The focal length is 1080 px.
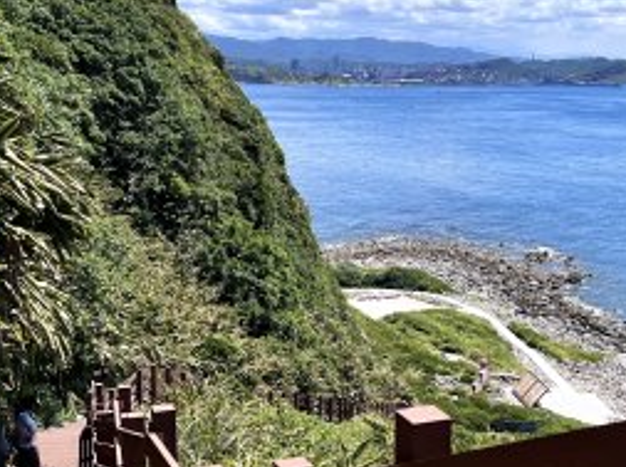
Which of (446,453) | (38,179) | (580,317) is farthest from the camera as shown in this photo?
(580,317)

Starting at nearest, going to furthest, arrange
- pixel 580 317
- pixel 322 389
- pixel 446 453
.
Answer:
pixel 446 453, pixel 322 389, pixel 580 317

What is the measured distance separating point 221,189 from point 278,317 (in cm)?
488

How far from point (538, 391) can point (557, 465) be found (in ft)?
115

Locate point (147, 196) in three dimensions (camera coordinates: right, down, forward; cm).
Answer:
(-418, -93, 2799)

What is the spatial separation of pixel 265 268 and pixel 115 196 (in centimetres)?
438

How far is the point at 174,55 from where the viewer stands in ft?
117

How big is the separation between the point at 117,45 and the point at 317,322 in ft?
30.3

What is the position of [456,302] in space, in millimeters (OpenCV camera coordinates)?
(7167, 3461, 53576)

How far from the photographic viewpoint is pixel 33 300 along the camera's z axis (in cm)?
1239

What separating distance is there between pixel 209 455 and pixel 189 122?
64.0 feet

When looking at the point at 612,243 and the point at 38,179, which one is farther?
the point at 612,243

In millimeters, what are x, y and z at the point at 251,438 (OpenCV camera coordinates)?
(-762, 2565, 13546)

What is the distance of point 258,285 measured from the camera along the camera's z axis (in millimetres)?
27974

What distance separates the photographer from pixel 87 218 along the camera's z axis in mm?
14329

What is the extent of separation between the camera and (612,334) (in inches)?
2008

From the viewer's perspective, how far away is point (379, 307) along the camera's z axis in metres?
49.9

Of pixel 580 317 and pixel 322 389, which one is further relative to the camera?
pixel 580 317

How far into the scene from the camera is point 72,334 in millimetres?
14340

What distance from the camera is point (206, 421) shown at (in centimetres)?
1350

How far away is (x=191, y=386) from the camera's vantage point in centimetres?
1855

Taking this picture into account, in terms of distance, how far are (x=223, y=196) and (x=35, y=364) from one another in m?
17.0
